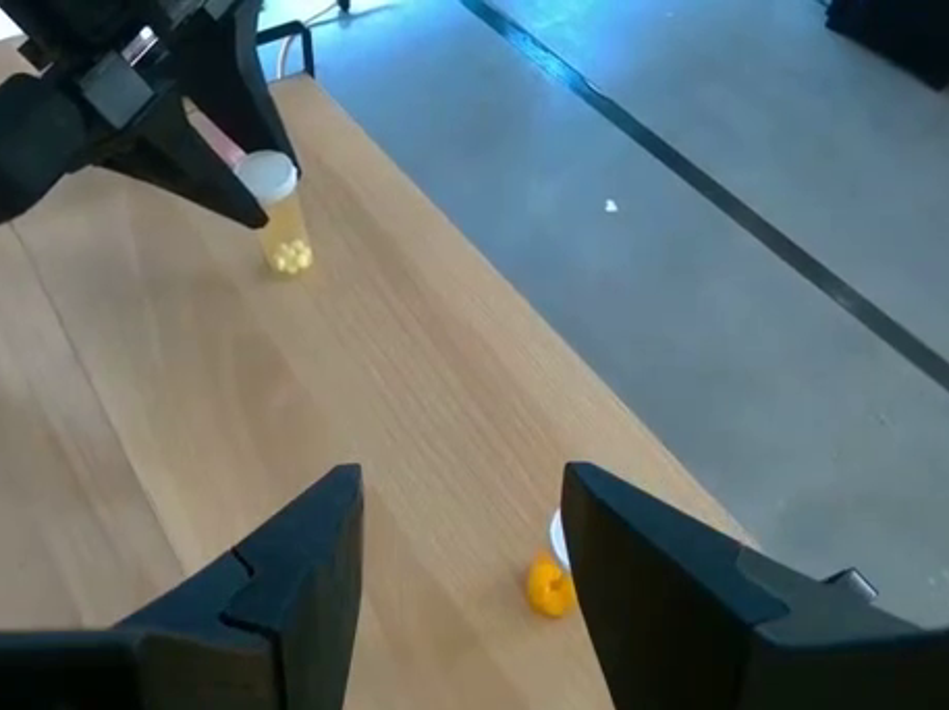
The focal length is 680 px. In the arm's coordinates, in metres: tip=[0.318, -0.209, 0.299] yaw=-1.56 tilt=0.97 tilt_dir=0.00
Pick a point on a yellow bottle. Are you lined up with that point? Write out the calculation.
Yellow bottle: pixel (264, 169)
Where the gripper would land if it went straight down: (429, 683)
Gap right in the picture ≈ -0.072 m
Gap up in the picture ≈ 0.193 m
Picture right, in the arm's axes = (cos(yaw), sin(yaw)) = (cos(-1.56), sin(-1.56)) = (0.011, -1.000)
Picture up, in the arm's axes = (-sin(yaw), cos(yaw)) = (1.000, 0.011)
Move = gap right × picture right + gap up × picture up = -0.072 × (0.011, -1.000) + 0.193 × (1.000, 0.011) = (0.192, 0.074) m
Goal = tip + move = (0.318, -0.209) + (0.192, 0.074) = (0.510, -0.135) m
Length of the move = √(0.192² + 0.074²) = 0.206 m
Lined up (within 0.02 m)? 0.206 ≥ 0.02, so no
